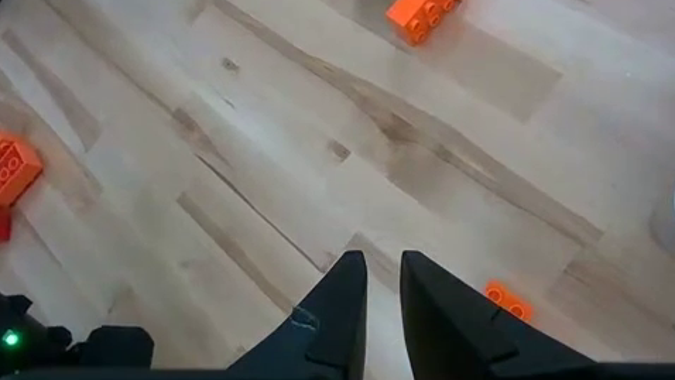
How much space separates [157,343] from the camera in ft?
1.305

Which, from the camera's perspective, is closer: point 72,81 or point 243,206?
point 243,206

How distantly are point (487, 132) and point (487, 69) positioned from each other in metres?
0.048

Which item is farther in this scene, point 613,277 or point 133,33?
point 133,33

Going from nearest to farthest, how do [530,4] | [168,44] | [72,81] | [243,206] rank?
1. [530,4]
2. [243,206]
3. [168,44]
4. [72,81]

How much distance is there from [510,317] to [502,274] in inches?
9.80

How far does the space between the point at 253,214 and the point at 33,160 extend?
0.272 m

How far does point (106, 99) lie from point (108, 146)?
0.052m

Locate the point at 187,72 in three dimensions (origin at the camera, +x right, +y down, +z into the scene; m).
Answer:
(-0.144, -0.112, 0.445)

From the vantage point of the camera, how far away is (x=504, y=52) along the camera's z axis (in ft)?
1.092

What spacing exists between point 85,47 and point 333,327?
0.551 metres

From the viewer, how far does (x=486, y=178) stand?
1.050ft

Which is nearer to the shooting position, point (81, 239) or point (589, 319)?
point (589, 319)

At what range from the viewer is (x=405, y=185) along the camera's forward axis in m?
0.341

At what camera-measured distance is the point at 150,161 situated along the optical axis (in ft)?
1.448

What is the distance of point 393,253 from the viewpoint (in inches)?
13.18

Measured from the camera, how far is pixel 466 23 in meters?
0.348

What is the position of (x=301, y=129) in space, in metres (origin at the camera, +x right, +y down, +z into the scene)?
(-0.030, -0.050, 0.385)

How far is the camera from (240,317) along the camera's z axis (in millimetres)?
372

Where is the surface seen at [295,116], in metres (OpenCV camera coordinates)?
(-0.035, -0.062, 0.390)

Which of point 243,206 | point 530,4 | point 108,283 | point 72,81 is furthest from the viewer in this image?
point 72,81

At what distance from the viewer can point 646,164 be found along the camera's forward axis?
0.284 meters

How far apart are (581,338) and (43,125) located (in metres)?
0.554
